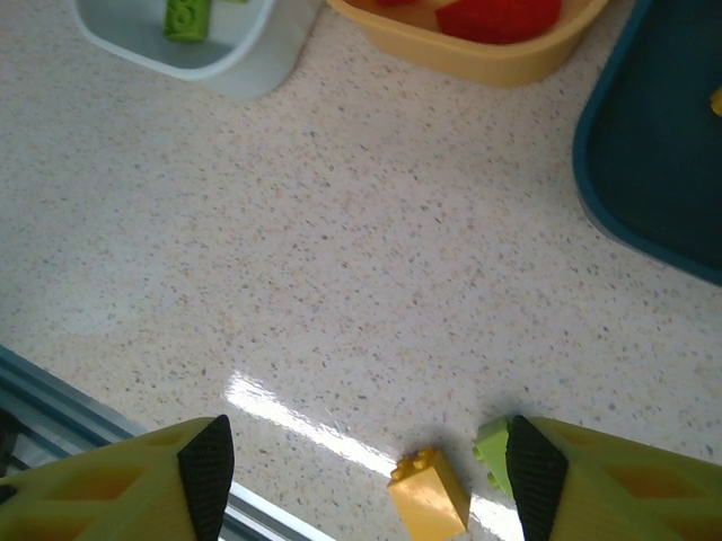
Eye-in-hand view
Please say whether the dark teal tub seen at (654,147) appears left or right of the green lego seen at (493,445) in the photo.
right
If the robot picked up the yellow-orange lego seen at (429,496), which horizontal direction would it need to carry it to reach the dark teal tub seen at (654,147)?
right
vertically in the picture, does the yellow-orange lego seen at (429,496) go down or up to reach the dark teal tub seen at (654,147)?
up
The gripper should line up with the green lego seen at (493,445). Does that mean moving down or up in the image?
down
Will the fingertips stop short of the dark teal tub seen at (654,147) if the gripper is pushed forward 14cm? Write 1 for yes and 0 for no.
1
